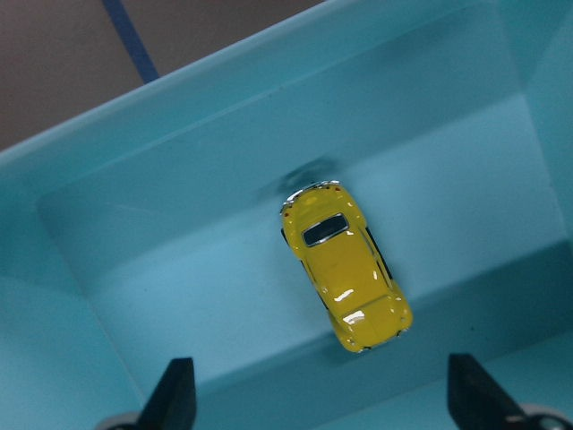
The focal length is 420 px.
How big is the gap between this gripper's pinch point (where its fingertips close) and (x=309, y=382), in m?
0.14

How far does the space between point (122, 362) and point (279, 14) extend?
0.24 meters

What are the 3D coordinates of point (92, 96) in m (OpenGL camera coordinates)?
(-0.115, 0.070, -0.245)

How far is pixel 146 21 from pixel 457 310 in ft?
0.85

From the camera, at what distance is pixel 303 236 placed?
0.761 ft

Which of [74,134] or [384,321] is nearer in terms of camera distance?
[74,134]

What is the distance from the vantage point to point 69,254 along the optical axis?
10.36 inches

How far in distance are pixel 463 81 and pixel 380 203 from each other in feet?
0.28

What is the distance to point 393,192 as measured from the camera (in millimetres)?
255

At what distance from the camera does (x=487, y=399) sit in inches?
4.58

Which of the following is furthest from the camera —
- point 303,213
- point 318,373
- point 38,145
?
point 318,373

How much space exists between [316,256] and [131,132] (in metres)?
0.12

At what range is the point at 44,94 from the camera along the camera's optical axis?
246mm

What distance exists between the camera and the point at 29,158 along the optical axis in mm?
168

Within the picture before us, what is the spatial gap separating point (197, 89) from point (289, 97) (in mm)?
78

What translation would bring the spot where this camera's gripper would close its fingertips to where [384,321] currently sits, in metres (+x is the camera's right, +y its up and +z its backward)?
(0.044, -0.004, -0.083)

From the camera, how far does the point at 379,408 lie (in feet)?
0.94

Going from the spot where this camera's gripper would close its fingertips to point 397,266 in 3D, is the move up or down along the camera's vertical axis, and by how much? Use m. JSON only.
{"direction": "up", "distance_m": 0.025}

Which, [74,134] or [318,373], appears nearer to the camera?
[74,134]

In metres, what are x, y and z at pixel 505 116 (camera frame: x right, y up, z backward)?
(0.128, 0.058, -0.245)

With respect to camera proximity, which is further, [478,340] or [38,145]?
[478,340]

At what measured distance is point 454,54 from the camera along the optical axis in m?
0.24

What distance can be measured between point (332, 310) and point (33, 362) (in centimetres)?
16.1

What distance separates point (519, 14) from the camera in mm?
227

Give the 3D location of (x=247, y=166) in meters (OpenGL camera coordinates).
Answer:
(-0.024, 0.029, -0.250)

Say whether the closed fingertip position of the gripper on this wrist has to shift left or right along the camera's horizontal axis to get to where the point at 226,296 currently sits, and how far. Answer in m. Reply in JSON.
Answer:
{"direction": "left", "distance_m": 0.052}

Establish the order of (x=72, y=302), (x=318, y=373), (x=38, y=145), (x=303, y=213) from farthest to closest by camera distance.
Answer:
(x=318, y=373), (x=72, y=302), (x=303, y=213), (x=38, y=145)
